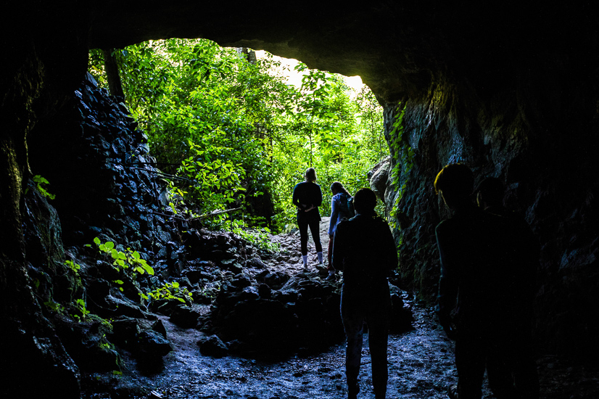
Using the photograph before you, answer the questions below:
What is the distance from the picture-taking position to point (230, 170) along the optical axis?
30.9ft

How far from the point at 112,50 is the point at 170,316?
18.3 ft

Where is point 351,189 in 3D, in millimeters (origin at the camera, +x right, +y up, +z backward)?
(2811, 530, -18780)

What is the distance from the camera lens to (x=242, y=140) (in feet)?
36.2

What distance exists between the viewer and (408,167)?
674 cm

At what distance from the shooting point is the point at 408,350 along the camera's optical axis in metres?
4.61

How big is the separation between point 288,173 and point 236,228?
7821 millimetres

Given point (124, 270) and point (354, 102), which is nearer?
point (124, 270)

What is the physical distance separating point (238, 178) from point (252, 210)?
5.64m

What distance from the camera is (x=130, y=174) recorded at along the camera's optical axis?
6.59 meters

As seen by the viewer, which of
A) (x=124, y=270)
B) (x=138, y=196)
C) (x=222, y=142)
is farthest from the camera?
(x=222, y=142)

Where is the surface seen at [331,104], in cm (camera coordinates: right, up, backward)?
(120, 354, -1292)

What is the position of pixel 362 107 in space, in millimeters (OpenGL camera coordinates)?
(2962, 4329, -16395)

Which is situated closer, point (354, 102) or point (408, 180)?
point (408, 180)

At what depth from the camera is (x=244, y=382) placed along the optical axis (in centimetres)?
391

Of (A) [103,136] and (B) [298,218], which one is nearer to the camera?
(A) [103,136]

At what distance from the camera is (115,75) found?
24.3ft

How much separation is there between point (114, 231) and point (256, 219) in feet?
24.7

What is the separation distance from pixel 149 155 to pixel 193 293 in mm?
3219

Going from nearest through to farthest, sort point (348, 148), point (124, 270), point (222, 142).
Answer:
point (124, 270), point (222, 142), point (348, 148)

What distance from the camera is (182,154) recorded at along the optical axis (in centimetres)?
955

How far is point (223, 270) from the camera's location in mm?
7990

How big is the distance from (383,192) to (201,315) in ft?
24.2
